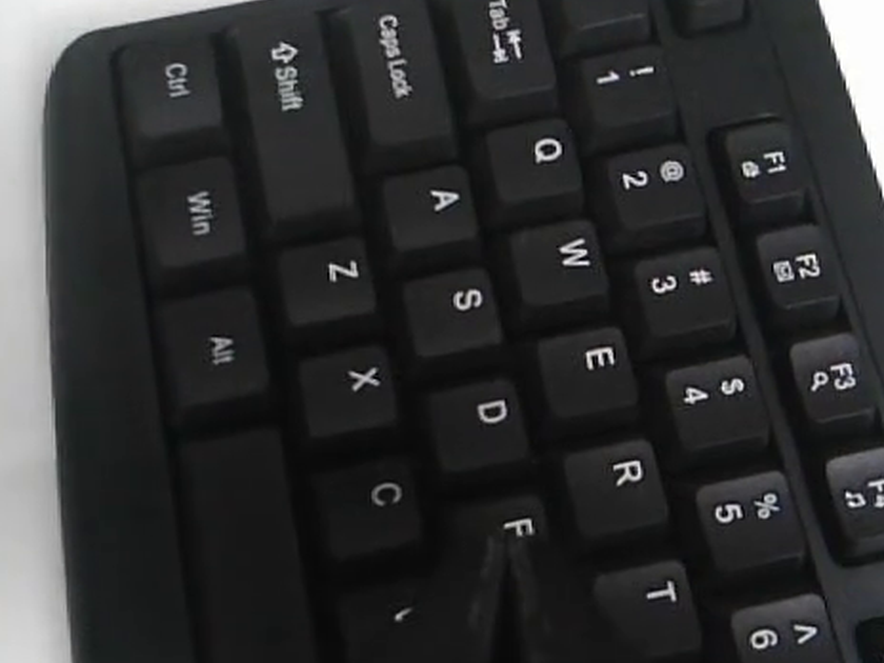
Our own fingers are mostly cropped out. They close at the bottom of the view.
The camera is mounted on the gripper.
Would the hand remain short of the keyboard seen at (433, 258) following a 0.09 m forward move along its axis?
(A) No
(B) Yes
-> (A)
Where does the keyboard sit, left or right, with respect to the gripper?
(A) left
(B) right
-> (A)
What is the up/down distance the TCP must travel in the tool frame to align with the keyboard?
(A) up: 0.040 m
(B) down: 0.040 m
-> (A)
